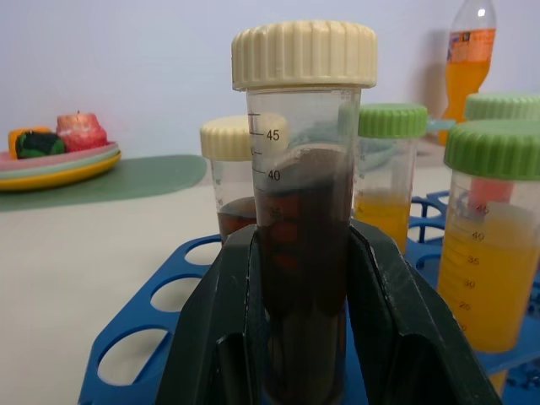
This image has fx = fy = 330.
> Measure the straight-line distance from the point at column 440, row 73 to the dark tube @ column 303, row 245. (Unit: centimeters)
around 66.2 cm
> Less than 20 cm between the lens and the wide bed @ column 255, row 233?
This photo doesn't show any wide bed.
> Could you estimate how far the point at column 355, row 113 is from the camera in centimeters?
around 7.9 cm
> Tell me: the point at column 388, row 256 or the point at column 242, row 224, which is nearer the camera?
the point at column 388, row 256
